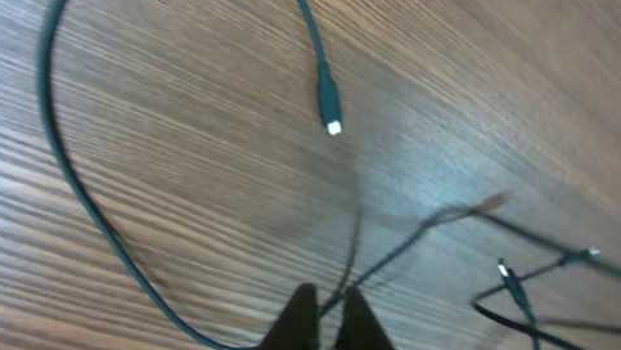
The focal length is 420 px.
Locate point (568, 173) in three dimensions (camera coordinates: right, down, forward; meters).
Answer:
(0.206, -0.001, 0.318)

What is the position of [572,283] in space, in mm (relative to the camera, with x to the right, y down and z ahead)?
(241, 100, 370)

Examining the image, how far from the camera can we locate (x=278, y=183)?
248 mm

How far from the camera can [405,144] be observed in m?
0.26

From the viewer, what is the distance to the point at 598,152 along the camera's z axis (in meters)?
0.32

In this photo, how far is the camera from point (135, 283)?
245 mm

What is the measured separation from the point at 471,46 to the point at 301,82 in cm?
11.2

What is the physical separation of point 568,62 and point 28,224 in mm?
346

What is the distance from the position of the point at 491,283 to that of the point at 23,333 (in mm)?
320

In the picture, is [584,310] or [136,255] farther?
[584,310]

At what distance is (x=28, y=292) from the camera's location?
0.23 metres

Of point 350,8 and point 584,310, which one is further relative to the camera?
point 584,310

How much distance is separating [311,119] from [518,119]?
0.502 feet

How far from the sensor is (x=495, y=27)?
253 mm

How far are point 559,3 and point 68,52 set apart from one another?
0.29 metres

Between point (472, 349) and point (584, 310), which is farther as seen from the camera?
point (584, 310)

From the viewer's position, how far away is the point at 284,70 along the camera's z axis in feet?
0.74

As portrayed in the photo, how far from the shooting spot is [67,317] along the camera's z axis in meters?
0.24

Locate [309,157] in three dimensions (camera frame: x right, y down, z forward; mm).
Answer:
(0, -10, 248)

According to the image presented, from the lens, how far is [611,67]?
11.55 inches

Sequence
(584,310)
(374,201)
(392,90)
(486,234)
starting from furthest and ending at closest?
1. (584,310)
2. (486,234)
3. (374,201)
4. (392,90)

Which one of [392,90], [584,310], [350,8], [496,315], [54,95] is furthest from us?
[584,310]

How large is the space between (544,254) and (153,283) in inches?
11.97
